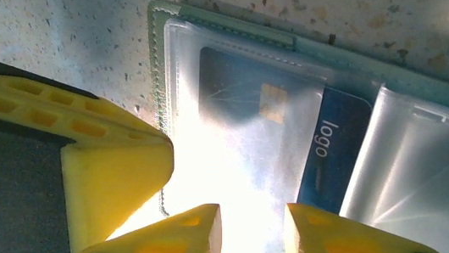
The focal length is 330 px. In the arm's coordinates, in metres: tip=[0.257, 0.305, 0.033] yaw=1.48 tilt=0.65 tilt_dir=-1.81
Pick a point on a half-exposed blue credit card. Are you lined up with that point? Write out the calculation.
Half-exposed blue credit card: at (331, 144)
Spot straight below the gripper: (285, 189)
Offset right in the picture ≈ 0.014 m
Offset up in the picture ≈ 0.021 m
Picture right, in the arm's axes = (cos(yaw), sin(yaw)) = (cos(1.48), sin(1.48)) = (0.091, 0.996)
Picture up, in the arm's axes = (-sin(yaw), cos(yaw)) = (-0.996, 0.091)
Move = offset right × picture right + offset up × picture up = 0.014 × (0.091, 0.996) + 0.021 × (-0.996, 0.091) = (-0.020, 0.016) m
New position = tip + move = (0.257, 0.305) + (-0.020, 0.016) = (0.237, 0.321) m
Length of the move = √((-0.020)² + 0.016²) = 0.026 m
Lined up (within 0.02 m)? 0.026 ≥ 0.02, so no
